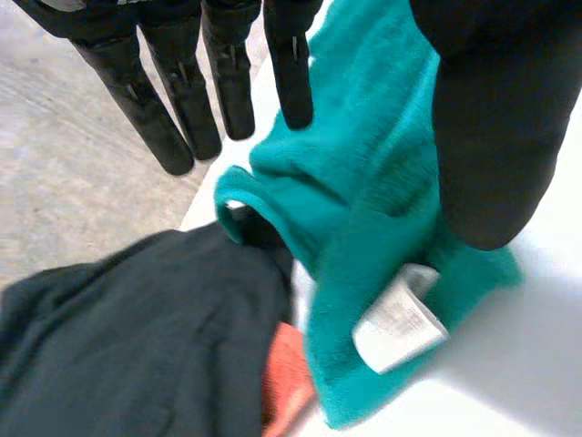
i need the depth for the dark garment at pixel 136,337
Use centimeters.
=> About 24.9 cm.
